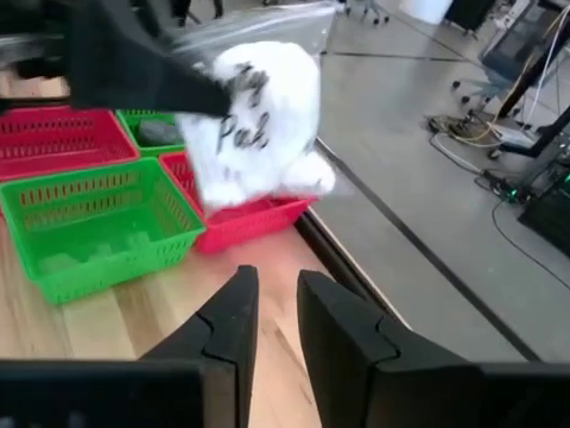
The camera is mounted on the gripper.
the red basket at pixel column 266, row 215 forward offset from fingertips along the approach axis:
27.8 cm.
